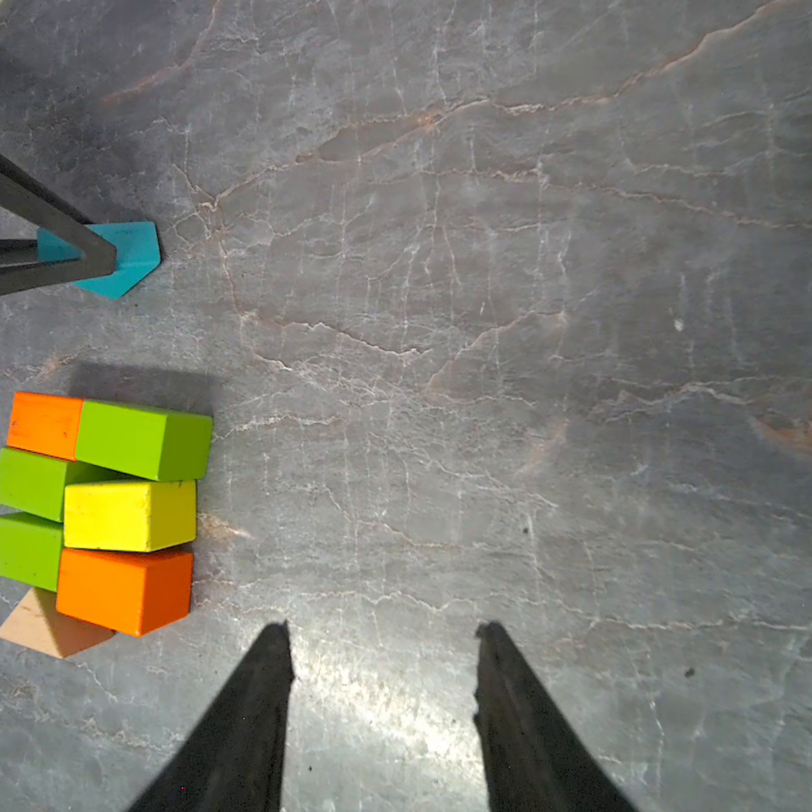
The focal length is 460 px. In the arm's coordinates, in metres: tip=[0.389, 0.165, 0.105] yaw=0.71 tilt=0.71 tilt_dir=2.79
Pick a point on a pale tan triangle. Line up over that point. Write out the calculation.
Pale tan triangle: pixel (41, 630)
Going straight down, the gripper lands at: (471, 564)
Offset right in the picture ~ -0.213 m
Offset up in the picture ~ -0.042 m
Picture right, in the arm's axes = (cos(yaw), sin(yaw)) = (cos(0.71), sin(0.71)) = (0.758, 0.652)
Picture up, in the arm's axes = (-sin(yaw), cos(yaw)) = (-0.652, 0.758)
Move = offset right * picture right + offset up * picture up = -0.213 * (0.758, 0.652) + (-0.042) * (-0.652, 0.758) = (-0.134, -0.171) m
Target = tip + move = (0.389, 0.165) + (-0.134, -0.171) = (0.255, -0.006) m
Length of the move = sqrt((-0.134)**2 + (-0.171)**2) = 0.217 m
Lined up before the move (within 0.02 m)? 0.217 >= 0.02, so no
